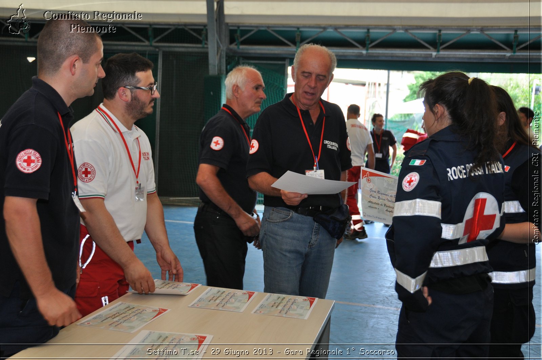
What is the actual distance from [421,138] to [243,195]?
530cm

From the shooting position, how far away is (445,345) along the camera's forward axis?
4.79 feet

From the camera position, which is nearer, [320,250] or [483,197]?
[483,197]

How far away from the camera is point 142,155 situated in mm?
1942

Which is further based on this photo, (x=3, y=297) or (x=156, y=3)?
(x=156, y=3)

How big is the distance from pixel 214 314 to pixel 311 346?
0.37m

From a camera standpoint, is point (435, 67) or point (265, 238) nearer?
point (265, 238)

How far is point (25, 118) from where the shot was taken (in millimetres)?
1183

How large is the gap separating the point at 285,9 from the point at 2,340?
278 inches

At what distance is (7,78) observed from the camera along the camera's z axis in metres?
8.80

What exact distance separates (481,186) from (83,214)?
1469 millimetres

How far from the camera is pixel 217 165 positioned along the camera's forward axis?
7.51 ft

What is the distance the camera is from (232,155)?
2.39 meters

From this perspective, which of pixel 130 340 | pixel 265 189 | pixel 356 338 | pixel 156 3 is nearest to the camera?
pixel 130 340

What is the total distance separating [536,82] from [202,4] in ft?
21.4

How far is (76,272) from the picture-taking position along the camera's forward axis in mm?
1382

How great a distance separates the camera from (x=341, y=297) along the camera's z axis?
380 centimetres

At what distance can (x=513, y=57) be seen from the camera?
779 centimetres

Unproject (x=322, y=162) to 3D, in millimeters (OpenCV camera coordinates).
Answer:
(257, -89, 2076)

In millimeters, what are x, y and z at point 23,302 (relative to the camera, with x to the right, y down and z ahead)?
(-714, 354, 1206)

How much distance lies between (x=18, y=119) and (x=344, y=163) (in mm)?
1615

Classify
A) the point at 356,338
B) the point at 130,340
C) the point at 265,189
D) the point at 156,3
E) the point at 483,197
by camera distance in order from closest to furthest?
the point at 130,340 < the point at 483,197 < the point at 265,189 < the point at 356,338 < the point at 156,3

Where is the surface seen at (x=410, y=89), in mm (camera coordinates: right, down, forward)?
(3820, -2485, 11469)
